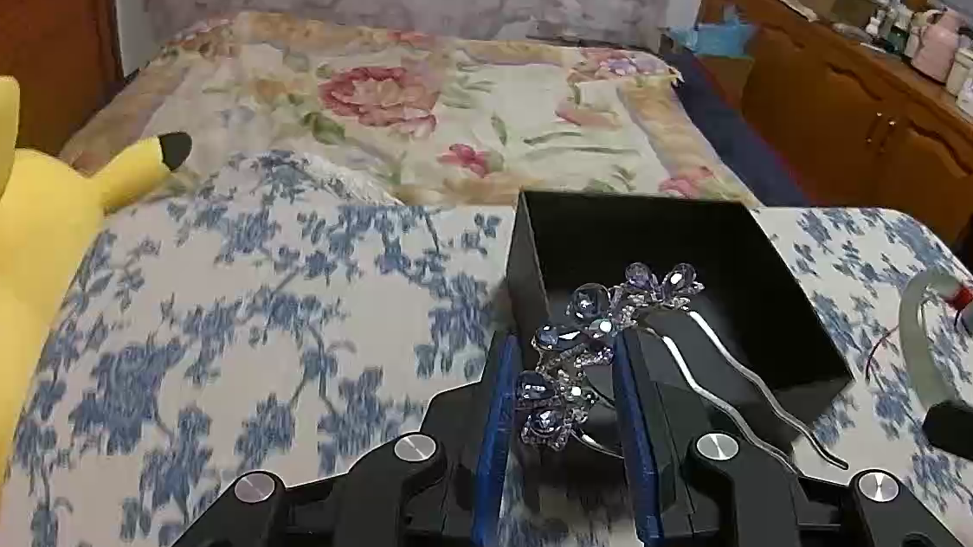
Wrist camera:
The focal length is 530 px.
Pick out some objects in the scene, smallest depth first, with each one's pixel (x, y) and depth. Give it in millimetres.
1. black box: [561, 242]; 274 mm
2. floral bed: [430, 119]; 986 mm
3. pink bottle: [934, 57]; 1361 mm

